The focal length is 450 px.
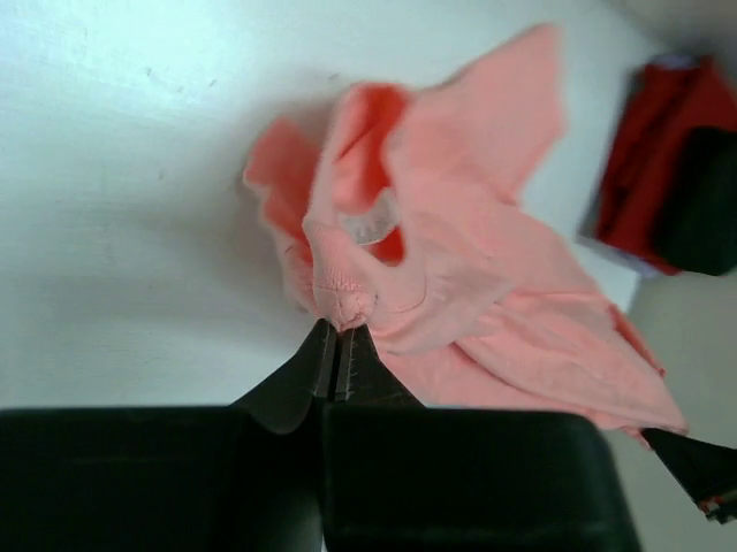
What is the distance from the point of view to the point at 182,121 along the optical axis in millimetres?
288

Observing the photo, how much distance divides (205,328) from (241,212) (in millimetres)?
91

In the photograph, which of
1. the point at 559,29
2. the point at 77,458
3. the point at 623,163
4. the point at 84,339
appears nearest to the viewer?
the point at 77,458

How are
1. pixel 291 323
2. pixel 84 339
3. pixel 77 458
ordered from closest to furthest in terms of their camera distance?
pixel 77 458
pixel 84 339
pixel 291 323

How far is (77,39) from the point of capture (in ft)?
0.81

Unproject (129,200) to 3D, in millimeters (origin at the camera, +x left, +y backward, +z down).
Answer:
(145, -284, -50)

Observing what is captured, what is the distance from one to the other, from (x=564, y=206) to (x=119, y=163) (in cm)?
48.3

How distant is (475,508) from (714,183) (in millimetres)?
629

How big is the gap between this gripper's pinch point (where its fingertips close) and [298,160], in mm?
202

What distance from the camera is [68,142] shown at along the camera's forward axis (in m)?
0.26

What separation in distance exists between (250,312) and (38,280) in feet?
0.46

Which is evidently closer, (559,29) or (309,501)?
(309,501)

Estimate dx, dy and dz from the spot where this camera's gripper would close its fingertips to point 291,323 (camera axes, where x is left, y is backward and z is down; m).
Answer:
(0.051, -0.228, 0.019)

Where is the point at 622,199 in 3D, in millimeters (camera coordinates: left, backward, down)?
(-319, -545, -98)

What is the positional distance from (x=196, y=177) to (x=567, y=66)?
407 millimetres

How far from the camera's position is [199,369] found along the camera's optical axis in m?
0.34

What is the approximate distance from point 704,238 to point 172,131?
1.989 feet

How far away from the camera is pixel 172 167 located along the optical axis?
292 millimetres

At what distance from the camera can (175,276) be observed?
314 mm

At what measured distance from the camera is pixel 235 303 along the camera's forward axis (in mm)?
344

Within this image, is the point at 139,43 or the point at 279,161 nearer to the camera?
the point at 139,43

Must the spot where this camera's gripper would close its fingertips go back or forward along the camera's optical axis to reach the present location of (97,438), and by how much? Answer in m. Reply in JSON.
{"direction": "back", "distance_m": 0.117}

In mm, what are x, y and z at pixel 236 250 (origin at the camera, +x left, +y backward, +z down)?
(91, -332, -22)

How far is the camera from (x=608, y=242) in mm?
554

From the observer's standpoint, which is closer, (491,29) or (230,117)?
(230,117)

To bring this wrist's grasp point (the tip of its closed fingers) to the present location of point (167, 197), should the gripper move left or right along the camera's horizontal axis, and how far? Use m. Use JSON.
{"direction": "left", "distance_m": 0.121}

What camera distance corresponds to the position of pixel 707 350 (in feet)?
2.17
